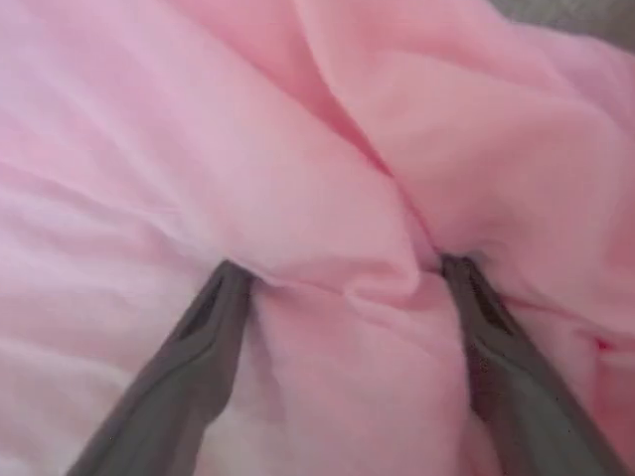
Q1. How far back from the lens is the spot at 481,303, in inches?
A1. Roughly 3.5 in.

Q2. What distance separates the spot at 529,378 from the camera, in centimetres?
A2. The depth is 7.3 cm.

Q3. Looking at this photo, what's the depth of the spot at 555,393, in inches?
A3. 2.8 in.

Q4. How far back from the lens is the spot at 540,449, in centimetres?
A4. The camera is 6.5 cm from the spot at 540,449.

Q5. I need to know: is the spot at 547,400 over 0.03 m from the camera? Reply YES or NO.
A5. YES

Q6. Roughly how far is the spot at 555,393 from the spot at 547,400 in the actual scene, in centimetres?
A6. It's about 0.2 cm.

